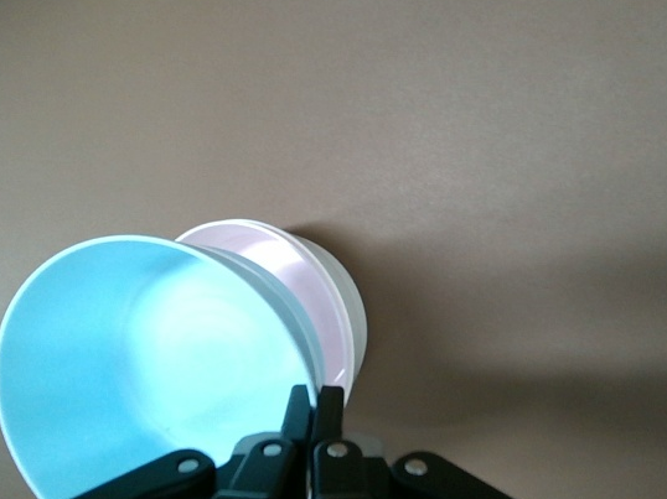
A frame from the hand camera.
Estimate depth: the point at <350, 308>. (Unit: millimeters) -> approx. 244 millimetres
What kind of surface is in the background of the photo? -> A plain, brownish-grey surface
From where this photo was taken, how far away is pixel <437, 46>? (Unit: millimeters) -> approx. 232 millimetres
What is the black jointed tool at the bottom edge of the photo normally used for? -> Gripping and picking up objects
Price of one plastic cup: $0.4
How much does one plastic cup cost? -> One plastic cup costs $0.4.
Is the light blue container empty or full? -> The light blue container is empty.
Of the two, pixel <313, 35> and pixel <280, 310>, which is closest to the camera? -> pixel <280, 310>
